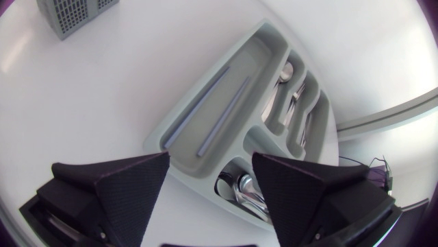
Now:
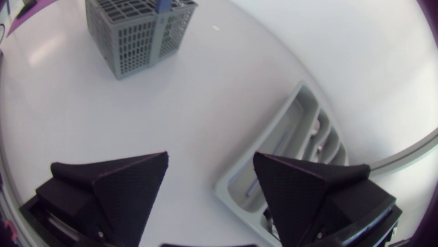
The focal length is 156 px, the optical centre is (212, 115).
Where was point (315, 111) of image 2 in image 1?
[284, 52]
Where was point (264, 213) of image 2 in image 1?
[221, 177]
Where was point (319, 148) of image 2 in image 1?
[295, 96]
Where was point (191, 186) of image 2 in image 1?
[125, 149]
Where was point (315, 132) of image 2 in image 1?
[287, 76]
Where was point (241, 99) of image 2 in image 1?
[186, 41]
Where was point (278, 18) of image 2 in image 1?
out of view
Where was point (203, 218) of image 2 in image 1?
hidden
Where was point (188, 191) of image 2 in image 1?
[122, 157]
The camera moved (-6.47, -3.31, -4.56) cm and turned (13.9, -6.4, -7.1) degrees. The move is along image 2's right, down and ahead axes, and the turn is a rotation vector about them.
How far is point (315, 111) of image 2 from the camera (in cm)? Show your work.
Match in image 1: (284, 52)
Lens distortion: too large to triangulate
Depth ≈ 33.6 cm
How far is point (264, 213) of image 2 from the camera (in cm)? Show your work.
Match in image 1: (221, 177)
Lens distortion: too large to triangulate
Depth ≈ 21.6 cm
